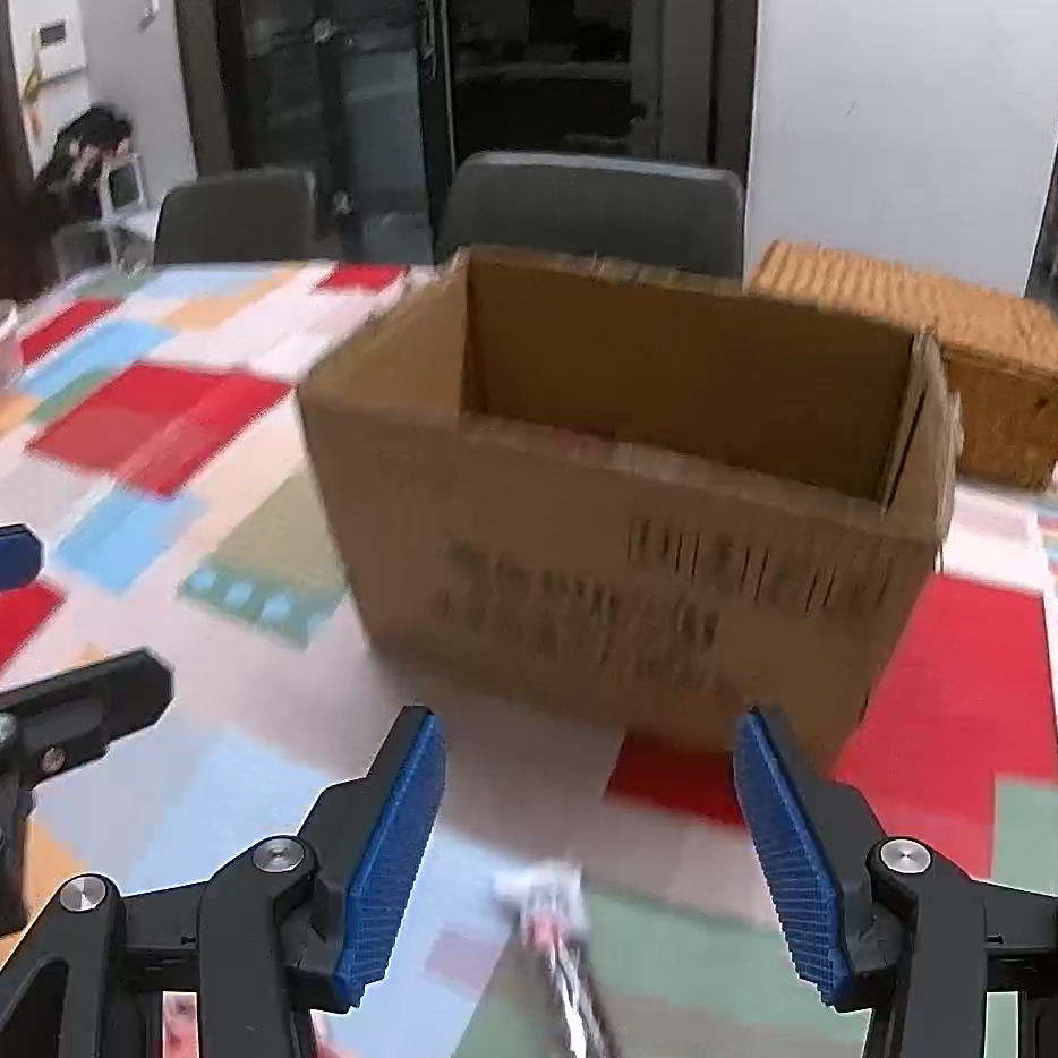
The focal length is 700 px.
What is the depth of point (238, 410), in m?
0.520
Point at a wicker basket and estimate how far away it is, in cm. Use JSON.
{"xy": [1010, 365], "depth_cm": 39.5}
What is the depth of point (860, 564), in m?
0.193
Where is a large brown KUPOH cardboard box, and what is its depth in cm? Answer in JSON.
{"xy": [658, 503], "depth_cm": 20.7}
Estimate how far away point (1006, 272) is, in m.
1.146
